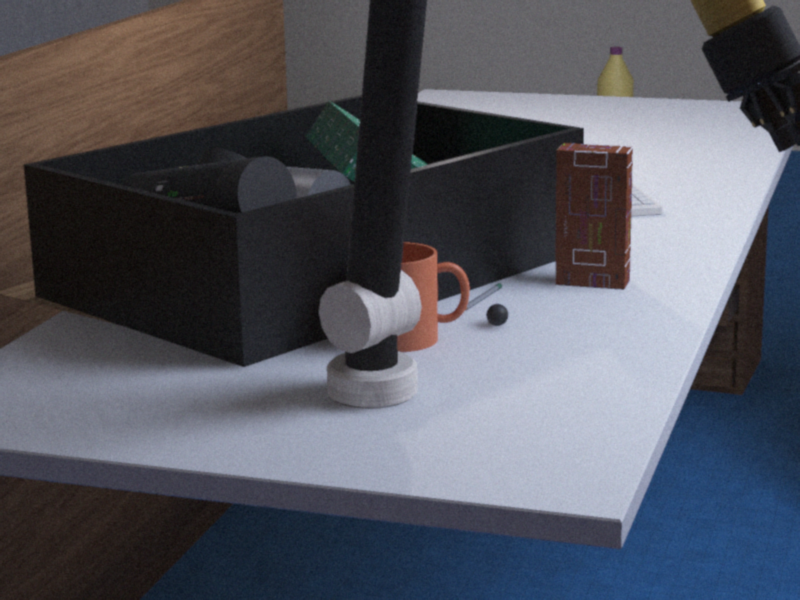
Which is the more faraway one, the spot at (774, 97) or the ball at (497, 314)?

The ball at (497, 314).

Which is the more faraway one, the box at (593, 215) or the spot at (392, 363)?

The box at (593, 215).

Which is the more faraway one, the spot at (326, 193) or the spot at (139, 490)?

The spot at (326, 193).

Which is the more faraway one, the spot at (738, 567) or the spot at (469, 237)?

The spot at (738, 567).

Tell me how far into the scene the spot at (40, 171) sits, measured from the camera. Answer in meters.

2.01 m.

Measure how far the box at (593, 215) and the ball at (497, 314) are from each other. Answer in meters.

0.21 m.

